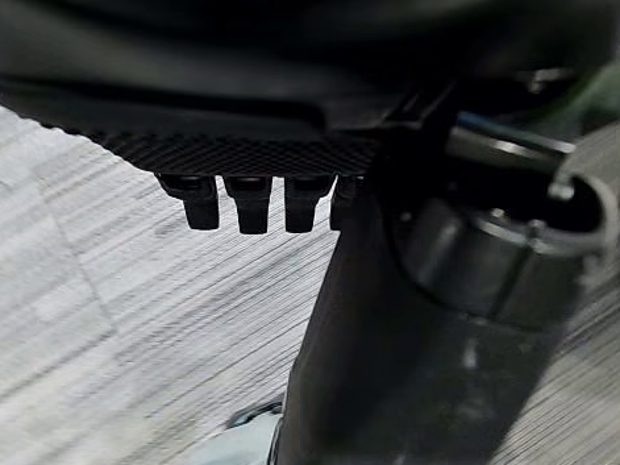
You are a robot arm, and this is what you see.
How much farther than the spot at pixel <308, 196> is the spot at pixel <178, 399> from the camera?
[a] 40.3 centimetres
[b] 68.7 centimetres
a
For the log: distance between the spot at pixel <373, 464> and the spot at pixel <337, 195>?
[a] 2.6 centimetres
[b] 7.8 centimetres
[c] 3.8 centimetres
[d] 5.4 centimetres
b
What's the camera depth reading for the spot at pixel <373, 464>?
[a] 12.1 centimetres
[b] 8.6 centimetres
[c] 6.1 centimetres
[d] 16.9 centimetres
c
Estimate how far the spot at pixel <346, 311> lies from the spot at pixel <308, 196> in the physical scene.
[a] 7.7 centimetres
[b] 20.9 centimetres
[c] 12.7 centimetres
a
